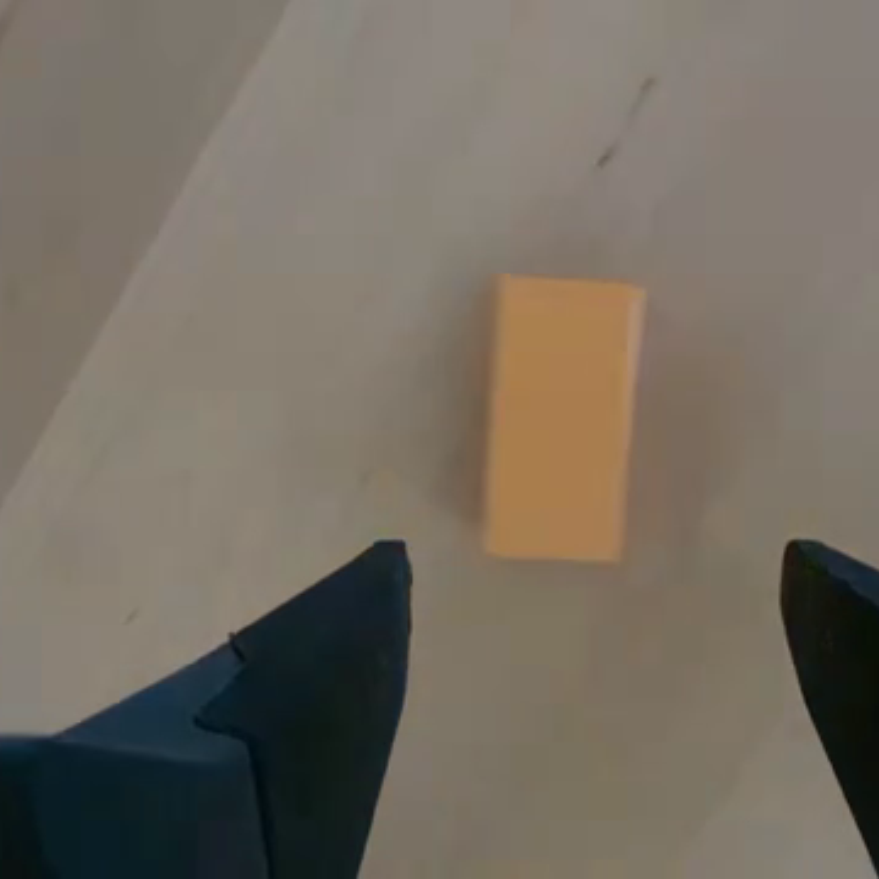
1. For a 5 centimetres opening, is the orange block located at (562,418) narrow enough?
yes
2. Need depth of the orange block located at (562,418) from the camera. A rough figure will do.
The camera is 0.17 metres from the orange block located at (562,418).
